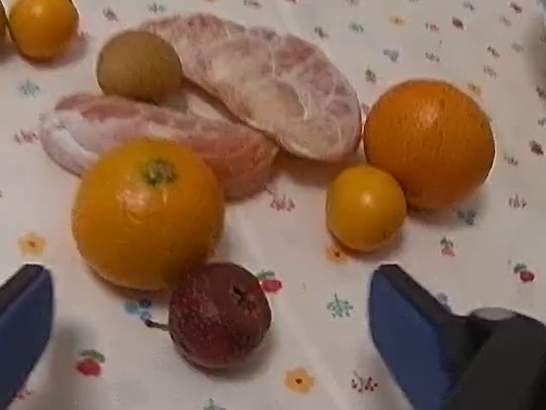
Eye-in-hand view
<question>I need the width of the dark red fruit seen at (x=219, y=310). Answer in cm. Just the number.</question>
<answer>2.4</answer>
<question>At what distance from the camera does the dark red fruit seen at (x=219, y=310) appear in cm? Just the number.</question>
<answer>16.5</answer>
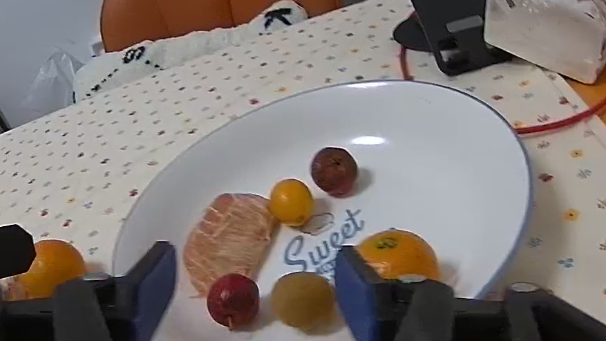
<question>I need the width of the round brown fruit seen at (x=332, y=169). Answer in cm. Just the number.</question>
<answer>2.6</answer>
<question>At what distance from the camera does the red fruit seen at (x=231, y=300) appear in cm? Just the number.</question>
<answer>21.4</answer>
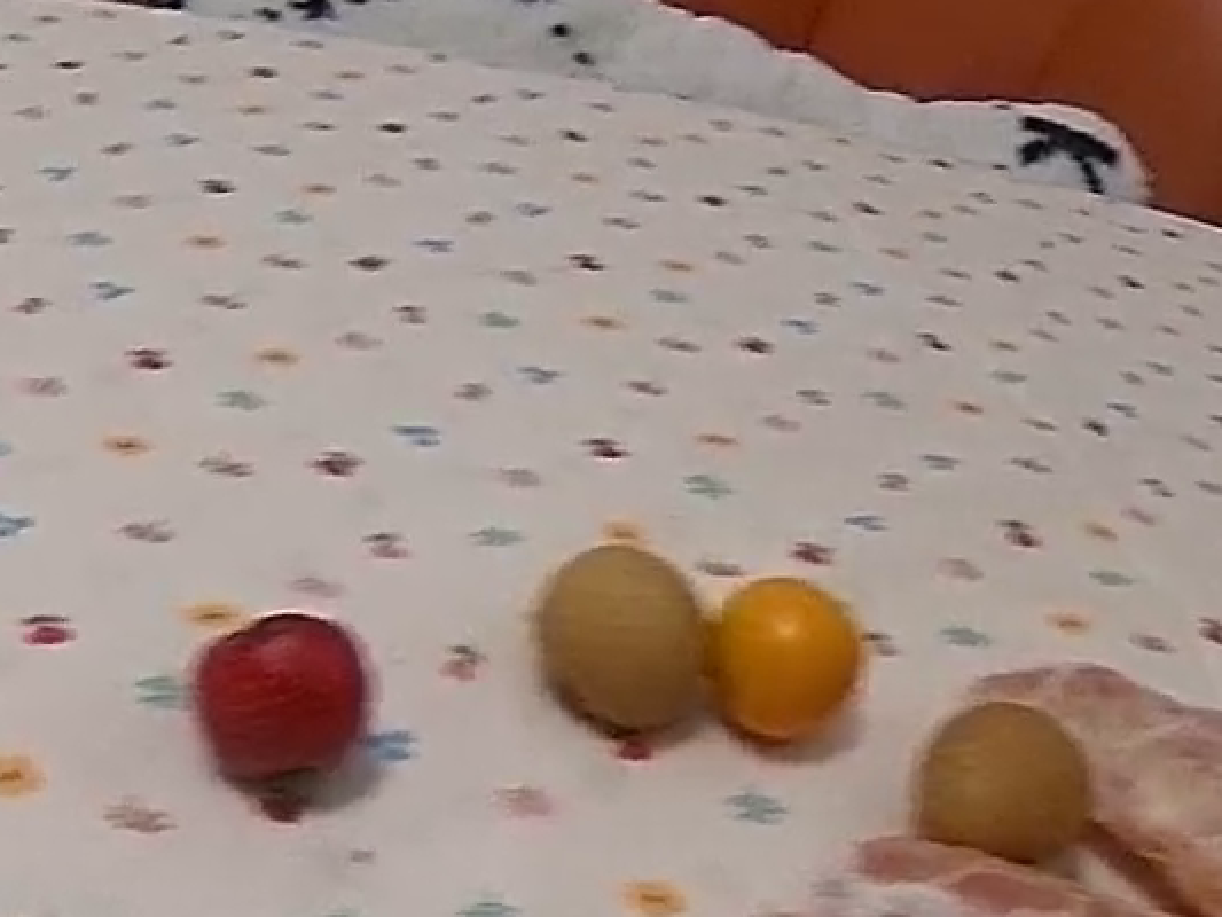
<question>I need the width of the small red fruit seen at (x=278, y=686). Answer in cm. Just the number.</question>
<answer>2.3</answer>
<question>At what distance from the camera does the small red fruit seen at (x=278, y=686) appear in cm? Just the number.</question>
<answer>22.1</answer>
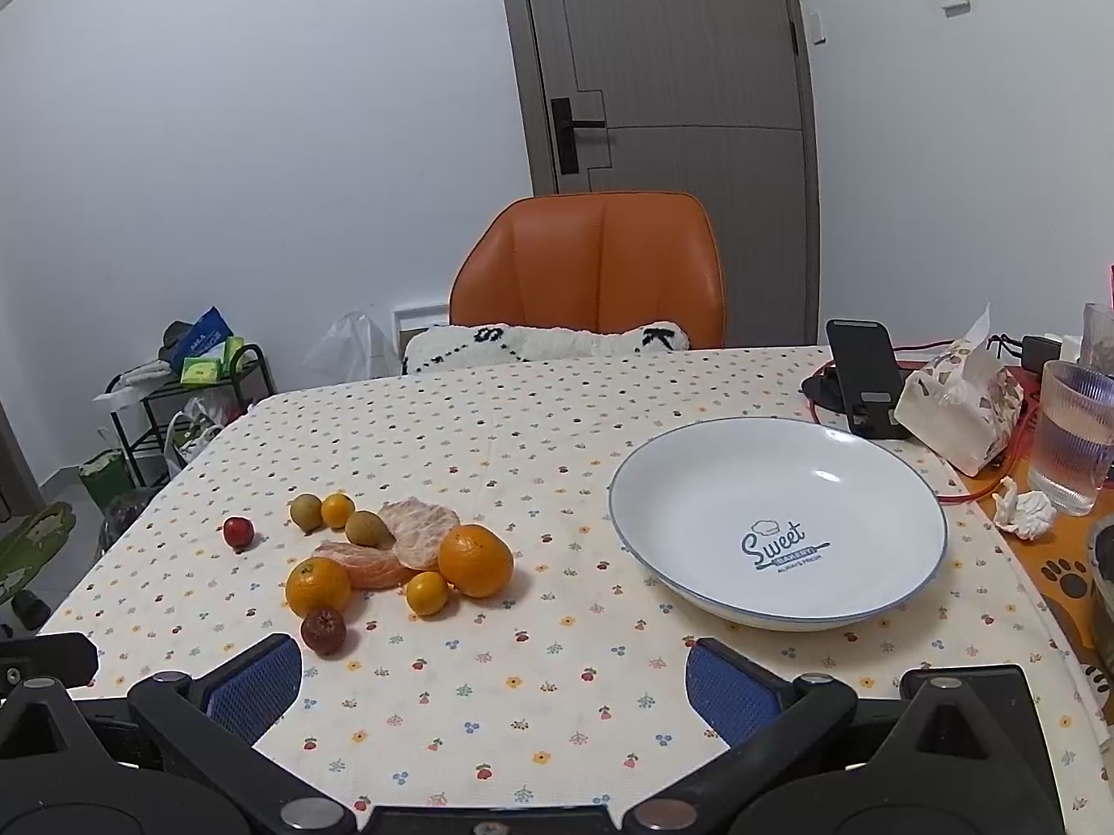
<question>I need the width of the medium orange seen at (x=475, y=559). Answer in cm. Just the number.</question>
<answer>4.3</answer>
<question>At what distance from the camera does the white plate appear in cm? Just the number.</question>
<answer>35.1</answer>
